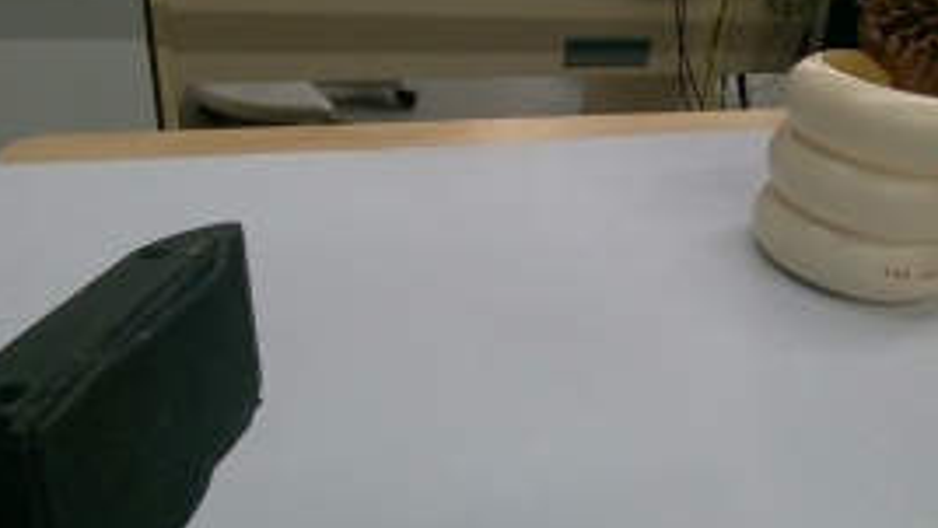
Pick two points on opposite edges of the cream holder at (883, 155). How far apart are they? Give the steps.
Actual size ≈ 9.5 cm
Edge pixels: (848, 296), (904, 94)
Apparent size = sqrt((904 - 848)^2 + (296 - 94)^2) = 210 px
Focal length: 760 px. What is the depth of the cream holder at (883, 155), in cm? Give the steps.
Distance from the camera = focal length * actual size / apparent size = 760 * 9.5 / 210 = 34.4 cm
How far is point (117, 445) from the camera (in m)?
0.06
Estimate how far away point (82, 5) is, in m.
1.23
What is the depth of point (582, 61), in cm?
166.7
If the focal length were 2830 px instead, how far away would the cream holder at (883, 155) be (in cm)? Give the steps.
Distance from the camera = focal length * actual size / apparent size = 2830 * 9.5 / 210 = 128.0 cm
